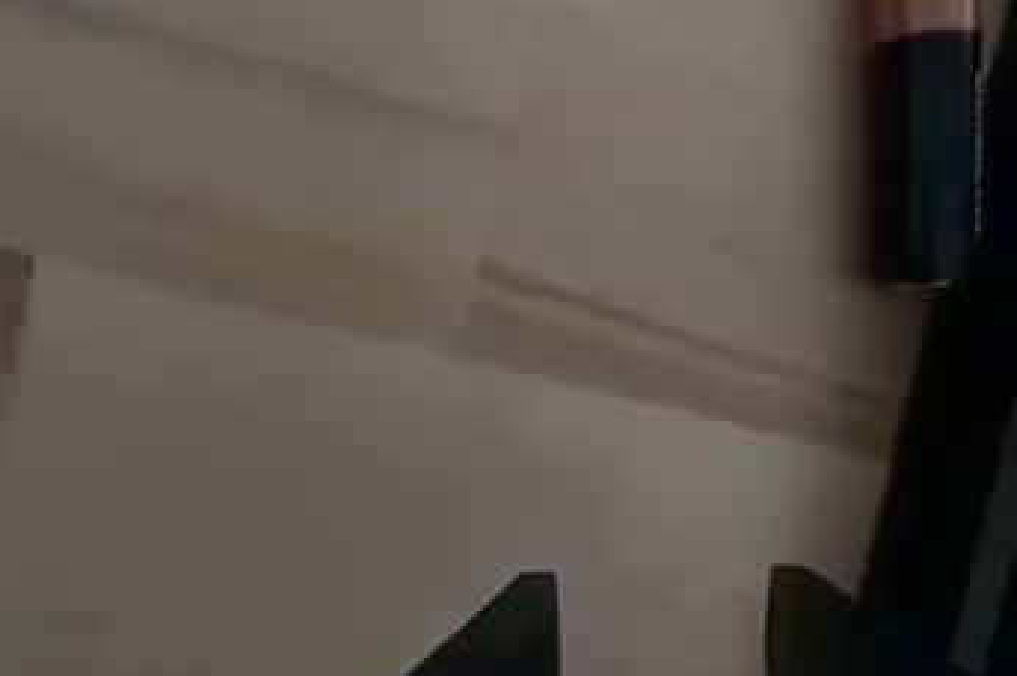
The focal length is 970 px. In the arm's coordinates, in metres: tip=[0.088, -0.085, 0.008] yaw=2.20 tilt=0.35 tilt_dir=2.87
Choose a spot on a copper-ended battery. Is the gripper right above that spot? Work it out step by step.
Copper-ended battery: pixel (920, 93)
Where the gripper would land: (584, 555)
Offset right in the picture ~ 0.043 m
Offset up in the picture ~ 0.060 m
Picture right, in the arm's axes = (cos(yaw), sin(yaw)) = (cos(2.20), sin(2.20)) = (-0.589, 0.808)
Picture up, in the arm's axes = (-sin(yaw), cos(yaw)) = (-0.808, -0.589)
Move = offset right * picture right + offset up * picture up = 0.043 * (-0.589, 0.808) + 0.060 * (-0.808, -0.589) = (-0.074, -0.001) m
New position = tip + move = (0.088, -0.085) + (-0.074, -0.001) = (0.014, -0.086) m
Length of the move = sqrt((-0.074)**2 + (-0.001)**2) = 0.074 m
Lined up (within 0.02 m)? 0.074 >= 0.02, so no
